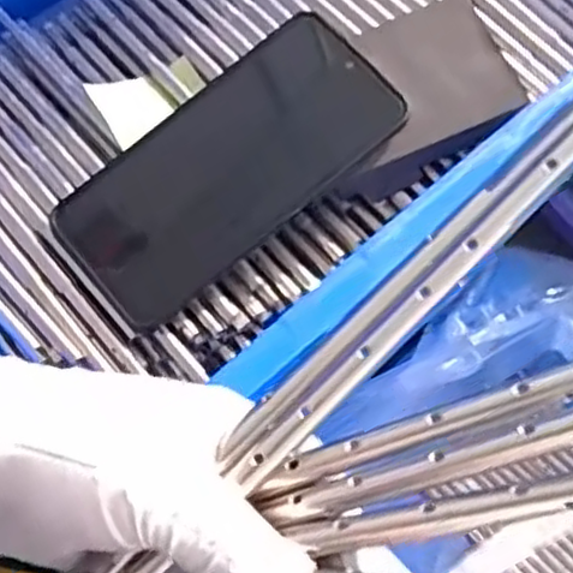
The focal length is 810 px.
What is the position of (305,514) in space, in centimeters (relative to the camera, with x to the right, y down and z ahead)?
(0.5, 6.5, 23.3)

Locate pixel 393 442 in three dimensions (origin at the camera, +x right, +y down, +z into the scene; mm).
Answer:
(30, 44, 231)

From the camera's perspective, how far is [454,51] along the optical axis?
1.342ft

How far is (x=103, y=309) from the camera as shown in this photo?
368 mm

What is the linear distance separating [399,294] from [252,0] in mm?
265

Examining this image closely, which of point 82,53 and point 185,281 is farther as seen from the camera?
point 82,53

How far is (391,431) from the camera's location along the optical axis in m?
0.232

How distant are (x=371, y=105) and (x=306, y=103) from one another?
3.0cm

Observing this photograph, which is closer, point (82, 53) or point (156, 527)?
point (156, 527)

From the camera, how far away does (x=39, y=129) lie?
1.327 feet

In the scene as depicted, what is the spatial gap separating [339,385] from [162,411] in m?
0.054

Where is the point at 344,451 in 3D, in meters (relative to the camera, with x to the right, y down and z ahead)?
(0.016, 0.047, 0.234)

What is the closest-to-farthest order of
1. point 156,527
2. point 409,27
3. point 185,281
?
point 156,527, point 185,281, point 409,27

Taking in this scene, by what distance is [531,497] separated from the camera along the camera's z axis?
0.706 feet

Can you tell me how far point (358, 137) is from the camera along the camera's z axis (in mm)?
375

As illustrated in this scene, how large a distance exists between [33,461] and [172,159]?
0.197 meters

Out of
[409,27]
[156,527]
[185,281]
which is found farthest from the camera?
[409,27]

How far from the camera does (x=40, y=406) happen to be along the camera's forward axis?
0.229 meters

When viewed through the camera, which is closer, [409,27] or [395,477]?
[395,477]

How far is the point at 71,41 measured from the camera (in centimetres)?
44.1

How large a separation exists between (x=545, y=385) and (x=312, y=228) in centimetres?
19.9

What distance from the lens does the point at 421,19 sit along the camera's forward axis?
0.408 metres

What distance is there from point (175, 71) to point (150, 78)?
15 mm
